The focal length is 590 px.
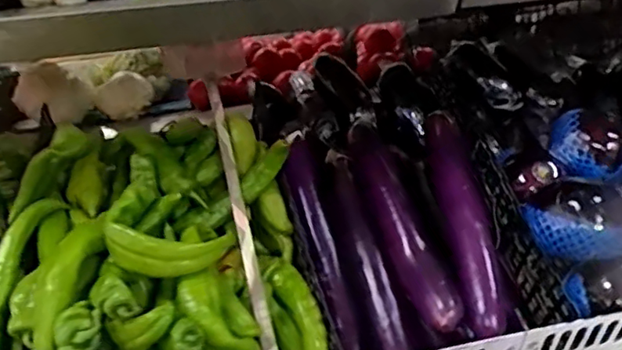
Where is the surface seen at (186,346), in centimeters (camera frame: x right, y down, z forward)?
(-13.5, 18.6, 63.8)

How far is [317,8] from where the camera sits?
2.333 feet

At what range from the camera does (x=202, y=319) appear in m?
0.660

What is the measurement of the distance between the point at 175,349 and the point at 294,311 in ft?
0.597

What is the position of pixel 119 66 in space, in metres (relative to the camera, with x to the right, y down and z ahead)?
(-0.433, -0.245, 1.324)

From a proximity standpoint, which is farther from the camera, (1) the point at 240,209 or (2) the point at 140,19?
(1) the point at 240,209

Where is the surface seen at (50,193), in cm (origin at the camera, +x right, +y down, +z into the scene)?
(-35.9, 2.5, 80.8)

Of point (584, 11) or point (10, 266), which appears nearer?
point (10, 266)

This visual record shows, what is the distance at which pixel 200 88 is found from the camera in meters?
1.129

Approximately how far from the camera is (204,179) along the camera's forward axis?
0.895 metres

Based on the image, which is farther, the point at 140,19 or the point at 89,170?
the point at 89,170

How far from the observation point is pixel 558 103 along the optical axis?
101.3 cm

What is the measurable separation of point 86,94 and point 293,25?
1.835 ft

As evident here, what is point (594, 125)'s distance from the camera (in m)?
0.924

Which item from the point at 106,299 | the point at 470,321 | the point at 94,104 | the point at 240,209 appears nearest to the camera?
the point at 106,299

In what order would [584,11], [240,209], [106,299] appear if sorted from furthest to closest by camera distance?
[584,11], [240,209], [106,299]

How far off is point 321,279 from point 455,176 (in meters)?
0.243

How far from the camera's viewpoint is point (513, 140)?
105.7 cm

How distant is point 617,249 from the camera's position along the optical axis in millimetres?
774

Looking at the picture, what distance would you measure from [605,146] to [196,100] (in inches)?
29.26

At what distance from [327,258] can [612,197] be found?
39.8 centimetres

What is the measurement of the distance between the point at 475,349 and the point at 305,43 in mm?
920

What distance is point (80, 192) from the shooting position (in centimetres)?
83.9
